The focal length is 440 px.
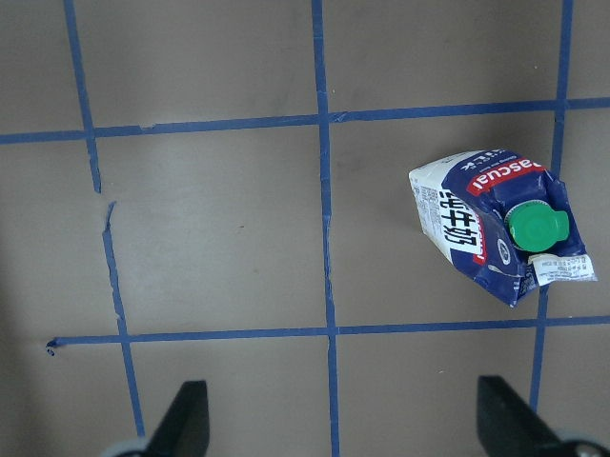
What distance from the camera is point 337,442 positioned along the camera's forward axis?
1.815 ft

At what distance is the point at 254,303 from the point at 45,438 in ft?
1.11

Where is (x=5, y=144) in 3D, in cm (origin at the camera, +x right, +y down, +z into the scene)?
(-32.1, -9.0, 46.9)

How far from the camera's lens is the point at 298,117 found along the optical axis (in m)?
0.45

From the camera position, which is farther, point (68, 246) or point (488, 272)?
point (68, 246)

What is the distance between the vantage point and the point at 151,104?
454mm

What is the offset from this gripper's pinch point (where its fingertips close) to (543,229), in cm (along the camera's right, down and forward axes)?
(13.8, -5.7, 12.0)

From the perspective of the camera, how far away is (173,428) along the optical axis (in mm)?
115

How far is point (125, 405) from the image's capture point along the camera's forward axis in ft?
1.80

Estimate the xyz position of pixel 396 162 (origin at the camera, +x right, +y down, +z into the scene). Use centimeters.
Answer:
(9.3, -6.9, 46.2)

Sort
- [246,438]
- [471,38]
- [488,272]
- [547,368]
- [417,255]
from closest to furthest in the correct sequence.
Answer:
[488,272] < [471,38] < [417,255] < [547,368] < [246,438]

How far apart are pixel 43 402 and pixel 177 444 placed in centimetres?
55.4

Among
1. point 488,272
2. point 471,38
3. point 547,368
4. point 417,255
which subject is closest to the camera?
point 488,272

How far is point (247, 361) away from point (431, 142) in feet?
1.06

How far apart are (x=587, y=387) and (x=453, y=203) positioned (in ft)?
1.14

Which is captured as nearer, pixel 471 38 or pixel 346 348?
pixel 471 38

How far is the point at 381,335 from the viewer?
20.21 inches

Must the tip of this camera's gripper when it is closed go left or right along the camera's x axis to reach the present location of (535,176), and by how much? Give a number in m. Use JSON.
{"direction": "right", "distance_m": 0.139}

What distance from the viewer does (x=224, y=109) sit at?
453mm

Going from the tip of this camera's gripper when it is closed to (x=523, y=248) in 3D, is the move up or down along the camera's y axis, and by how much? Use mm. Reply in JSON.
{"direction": "up", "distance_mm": 45}

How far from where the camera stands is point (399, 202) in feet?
1.55

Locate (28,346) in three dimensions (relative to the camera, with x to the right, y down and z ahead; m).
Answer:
(-0.336, 0.142, 0.531)

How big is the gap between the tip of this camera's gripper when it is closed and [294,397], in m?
0.41

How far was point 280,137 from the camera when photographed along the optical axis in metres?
0.46

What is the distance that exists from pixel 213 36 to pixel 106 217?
22.4cm
